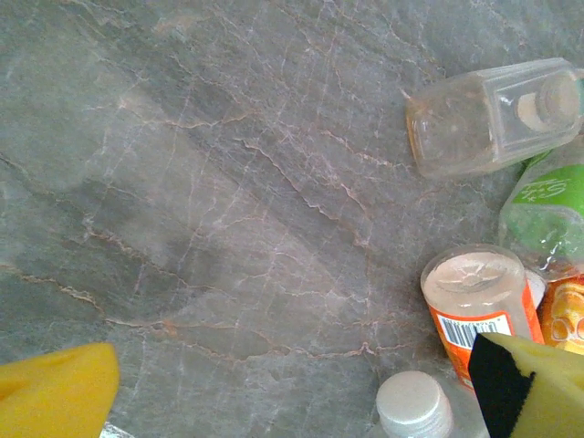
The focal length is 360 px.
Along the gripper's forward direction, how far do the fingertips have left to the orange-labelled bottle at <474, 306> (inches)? 3.5 in
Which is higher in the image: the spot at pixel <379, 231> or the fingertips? the spot at pixel <379, 231>
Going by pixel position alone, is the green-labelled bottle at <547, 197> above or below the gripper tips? above
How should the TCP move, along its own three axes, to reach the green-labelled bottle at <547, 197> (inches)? right by 7.1 in, down by 0.9 in, forward by 6.6 in
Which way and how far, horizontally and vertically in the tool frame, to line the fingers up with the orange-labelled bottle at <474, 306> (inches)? right by 4.0 in, down by 2.2 in
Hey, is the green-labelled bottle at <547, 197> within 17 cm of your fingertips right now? no
